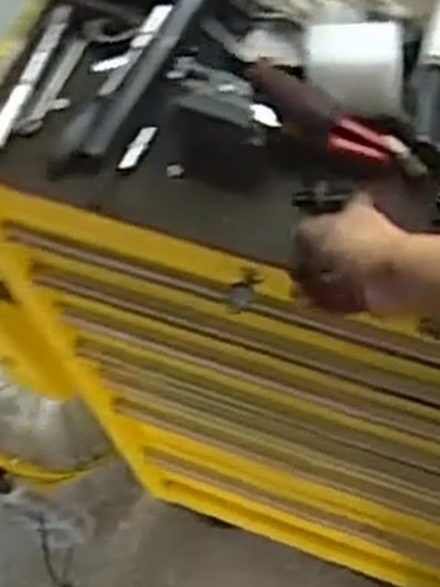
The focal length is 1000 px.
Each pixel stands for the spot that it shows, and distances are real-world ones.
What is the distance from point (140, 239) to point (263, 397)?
0.297 metres

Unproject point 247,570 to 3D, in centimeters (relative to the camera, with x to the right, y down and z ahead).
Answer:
(4.5, 45.9, 163.1)

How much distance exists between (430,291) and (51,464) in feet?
3.698

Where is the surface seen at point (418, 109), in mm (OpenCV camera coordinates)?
(175, -161, 873)

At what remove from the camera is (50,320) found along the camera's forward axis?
1.159 meters

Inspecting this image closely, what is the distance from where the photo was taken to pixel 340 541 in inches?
55.96

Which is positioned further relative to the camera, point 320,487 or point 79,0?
point 320,487

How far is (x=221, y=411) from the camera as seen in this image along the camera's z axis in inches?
47.40

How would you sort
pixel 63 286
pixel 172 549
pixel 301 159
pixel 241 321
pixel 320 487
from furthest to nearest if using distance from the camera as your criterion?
pixel 172 549 > pixel 320 487 > pixel 63 286 > pixel 241 321 > pixel 301 159

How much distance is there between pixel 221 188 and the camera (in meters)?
0.882

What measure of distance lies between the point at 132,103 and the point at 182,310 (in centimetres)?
20.4

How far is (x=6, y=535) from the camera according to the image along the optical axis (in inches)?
67.19

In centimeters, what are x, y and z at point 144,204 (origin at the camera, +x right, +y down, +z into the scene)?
(-6.5, -7.7, 88.6)

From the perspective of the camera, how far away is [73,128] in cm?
93.0

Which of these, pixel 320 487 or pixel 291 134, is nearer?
pixel 291 134

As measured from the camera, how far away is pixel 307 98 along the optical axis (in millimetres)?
871

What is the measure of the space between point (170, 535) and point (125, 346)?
2.019ft

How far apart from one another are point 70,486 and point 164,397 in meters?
0.506

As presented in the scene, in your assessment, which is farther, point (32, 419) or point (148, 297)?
point (32, 419)

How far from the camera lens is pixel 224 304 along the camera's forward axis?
92.7 cm

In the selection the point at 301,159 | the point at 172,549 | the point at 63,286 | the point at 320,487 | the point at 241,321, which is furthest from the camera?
the point at 172,549

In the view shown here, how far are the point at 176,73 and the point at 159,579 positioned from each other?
99.9cm

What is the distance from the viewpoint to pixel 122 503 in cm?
166.9
